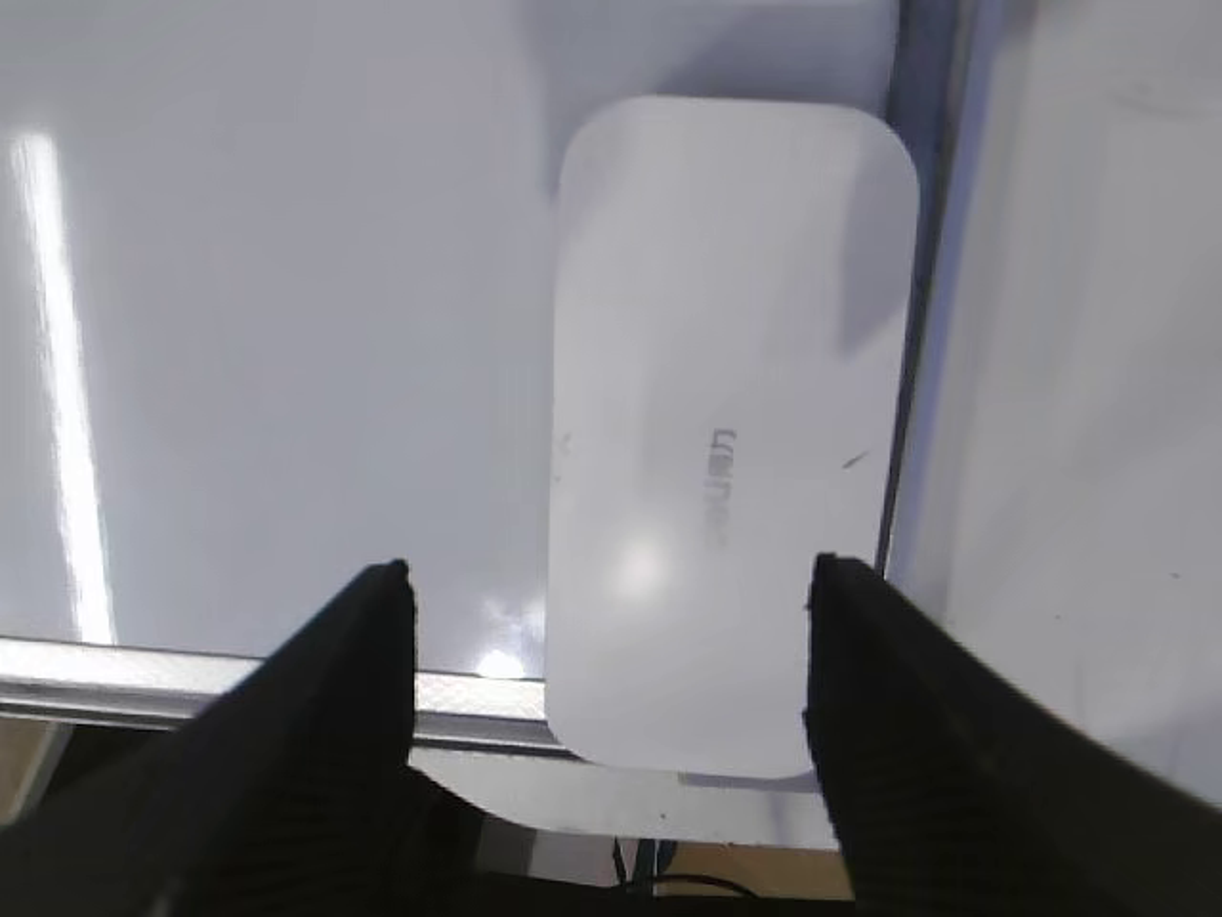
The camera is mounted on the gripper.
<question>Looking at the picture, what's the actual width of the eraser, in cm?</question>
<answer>6.0</answer>
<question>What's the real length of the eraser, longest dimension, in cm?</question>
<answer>13.2</answer>
